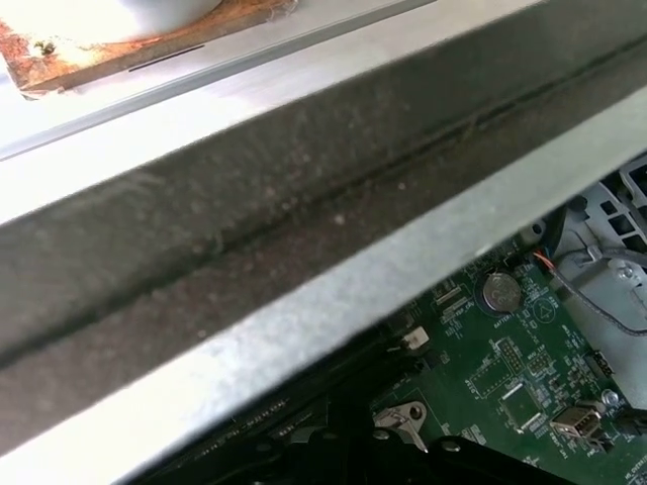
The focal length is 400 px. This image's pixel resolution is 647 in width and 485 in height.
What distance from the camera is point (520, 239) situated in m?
0.209

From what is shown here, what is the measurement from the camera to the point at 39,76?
7.83 inches

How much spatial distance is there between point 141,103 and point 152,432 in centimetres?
22.4

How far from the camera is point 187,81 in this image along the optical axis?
0.721ft

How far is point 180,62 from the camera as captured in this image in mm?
222

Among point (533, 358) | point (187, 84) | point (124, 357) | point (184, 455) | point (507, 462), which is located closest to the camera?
point (124, 357)

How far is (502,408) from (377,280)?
18.4cm

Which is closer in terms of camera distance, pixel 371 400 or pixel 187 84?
pixel 371 400

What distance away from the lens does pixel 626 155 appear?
3.9cm

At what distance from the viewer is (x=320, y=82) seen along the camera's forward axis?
0.234m

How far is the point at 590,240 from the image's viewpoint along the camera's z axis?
0.773 ft

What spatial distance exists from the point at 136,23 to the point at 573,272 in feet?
0.904

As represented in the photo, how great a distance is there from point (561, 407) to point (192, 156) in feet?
0.708

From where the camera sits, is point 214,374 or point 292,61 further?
point 292,61

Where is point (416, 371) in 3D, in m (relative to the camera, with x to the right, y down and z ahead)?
(0.041, 0.055, 0.178)

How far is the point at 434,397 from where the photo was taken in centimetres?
17.8

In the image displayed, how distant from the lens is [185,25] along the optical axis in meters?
0.219

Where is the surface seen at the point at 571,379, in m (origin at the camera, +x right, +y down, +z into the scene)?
(0.120, 0.064, 0.191)

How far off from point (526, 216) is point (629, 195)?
228mm

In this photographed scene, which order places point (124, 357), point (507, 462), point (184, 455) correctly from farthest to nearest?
1. point (184, 455)
2. point (507, 462)
3. point (124, 357)

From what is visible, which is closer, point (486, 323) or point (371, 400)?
point (371, 400)

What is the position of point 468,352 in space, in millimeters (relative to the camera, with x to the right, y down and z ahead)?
(68, 49, 186)
